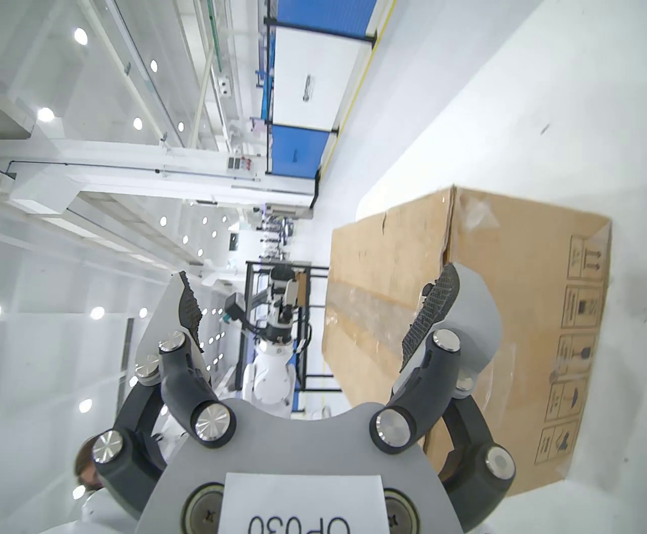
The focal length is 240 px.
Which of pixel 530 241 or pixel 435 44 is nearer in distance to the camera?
pixel 530 241

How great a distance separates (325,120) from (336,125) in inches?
8.02

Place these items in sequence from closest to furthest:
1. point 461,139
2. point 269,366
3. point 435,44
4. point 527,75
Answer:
point 527,75 → point 461,139 → point 269,366 → point 435,44

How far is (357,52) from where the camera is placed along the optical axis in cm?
259.0

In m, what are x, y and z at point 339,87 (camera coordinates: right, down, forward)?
(0.371, -2.260, 3.041)

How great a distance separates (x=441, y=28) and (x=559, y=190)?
184.1 cm

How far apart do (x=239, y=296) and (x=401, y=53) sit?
241.0cm

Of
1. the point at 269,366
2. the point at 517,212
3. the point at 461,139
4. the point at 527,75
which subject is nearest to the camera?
the point at 517,212

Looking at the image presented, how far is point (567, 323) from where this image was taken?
0.558 ft

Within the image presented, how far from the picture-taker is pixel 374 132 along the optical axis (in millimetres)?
2401

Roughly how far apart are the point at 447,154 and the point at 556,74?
0.179m

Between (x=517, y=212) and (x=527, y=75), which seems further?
(x=527, y=75)

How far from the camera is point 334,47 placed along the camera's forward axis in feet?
8.394

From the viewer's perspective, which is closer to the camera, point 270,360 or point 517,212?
point 517,212

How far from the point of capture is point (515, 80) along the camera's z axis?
25.9 centimetres

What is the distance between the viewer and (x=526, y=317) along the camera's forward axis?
16.6 centimetres

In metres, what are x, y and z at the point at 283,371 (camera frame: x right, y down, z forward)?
(-0.057, 0.226, 0.502)

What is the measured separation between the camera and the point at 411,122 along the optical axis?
1.680 m

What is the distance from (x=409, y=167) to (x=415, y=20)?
2.022 meters

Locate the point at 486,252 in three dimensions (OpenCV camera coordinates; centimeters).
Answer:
(12.0, -0.6, 16.0)

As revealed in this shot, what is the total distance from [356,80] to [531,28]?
3386 mm

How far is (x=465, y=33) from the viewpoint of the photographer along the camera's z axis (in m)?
1.140

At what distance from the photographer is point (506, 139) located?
0.277 metres
